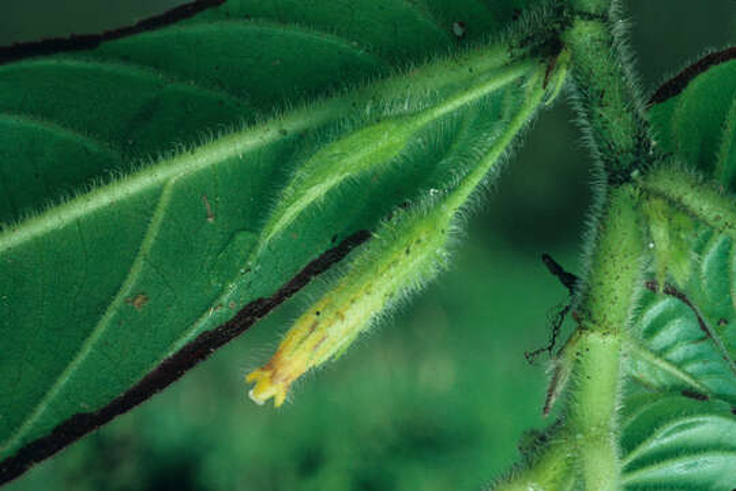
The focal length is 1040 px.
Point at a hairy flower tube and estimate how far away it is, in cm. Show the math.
Location: (385, 268)
Opposite edges: (256, 401), (564, 63)
Apparent size = sqrt((564 - 256)^2 + (401 - 63)^2) = 457 px
Actual size ≈ 4.8 cm
Distance from the camera = focal length * actual size / apparent size = 1040 * 4.8 / 457 = 10.9 cm
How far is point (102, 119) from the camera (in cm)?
12.1
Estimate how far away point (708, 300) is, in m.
0.131
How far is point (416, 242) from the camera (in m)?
0.110
